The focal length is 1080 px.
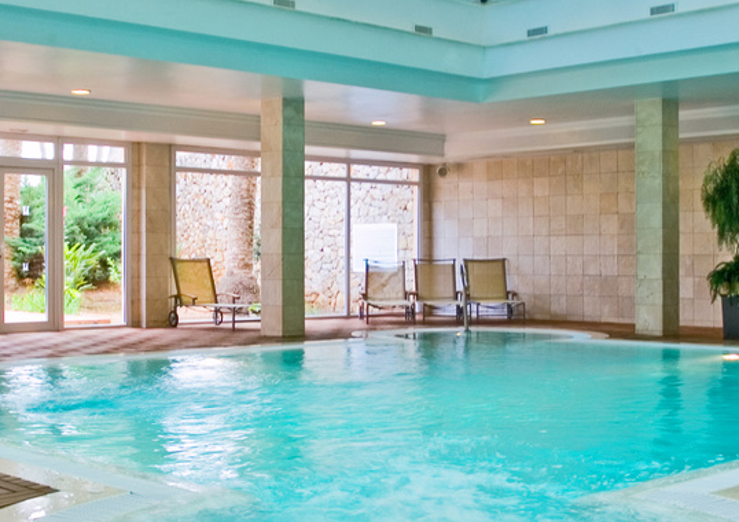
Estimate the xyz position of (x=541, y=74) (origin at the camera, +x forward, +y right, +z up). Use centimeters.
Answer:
(1400, 222, 240)

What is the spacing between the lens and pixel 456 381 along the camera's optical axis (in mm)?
9637

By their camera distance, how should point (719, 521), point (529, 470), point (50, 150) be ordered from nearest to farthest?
point (719, 521) < point (529, 470) < point (50, 150)

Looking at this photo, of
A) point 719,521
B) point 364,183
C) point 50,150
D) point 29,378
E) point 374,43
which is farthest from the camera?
point 364,183

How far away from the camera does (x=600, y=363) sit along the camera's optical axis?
36.5 feet

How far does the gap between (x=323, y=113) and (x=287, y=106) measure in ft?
5.63

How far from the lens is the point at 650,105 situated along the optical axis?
565 inches

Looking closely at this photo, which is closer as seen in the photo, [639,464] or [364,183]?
[639,464]

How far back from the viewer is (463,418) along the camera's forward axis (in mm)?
7465

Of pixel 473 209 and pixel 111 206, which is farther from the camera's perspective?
pixel 473 209

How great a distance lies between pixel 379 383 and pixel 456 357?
8.21 ft

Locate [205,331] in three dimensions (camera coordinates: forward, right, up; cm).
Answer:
(1567, -237, -102)

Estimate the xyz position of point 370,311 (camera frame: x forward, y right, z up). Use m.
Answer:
(19.97, 0.01, -0.93)

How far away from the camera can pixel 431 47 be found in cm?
1368

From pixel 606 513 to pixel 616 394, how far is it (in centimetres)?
418

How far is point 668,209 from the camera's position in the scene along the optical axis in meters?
14.4

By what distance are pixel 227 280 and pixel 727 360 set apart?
31.2ft

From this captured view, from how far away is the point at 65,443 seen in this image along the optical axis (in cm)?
642

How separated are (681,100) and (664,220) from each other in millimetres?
1751

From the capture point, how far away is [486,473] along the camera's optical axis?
5652 millimetres

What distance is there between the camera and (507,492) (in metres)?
5.21

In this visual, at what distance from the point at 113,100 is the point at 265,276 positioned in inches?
126
